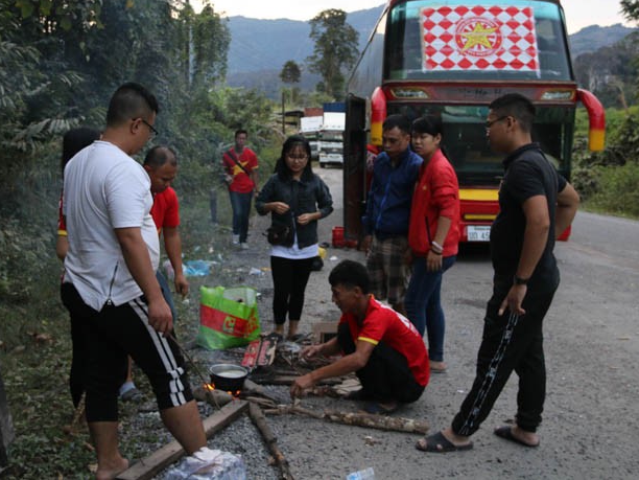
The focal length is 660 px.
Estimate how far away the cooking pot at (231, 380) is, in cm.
423.8
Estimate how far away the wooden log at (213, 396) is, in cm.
416.0
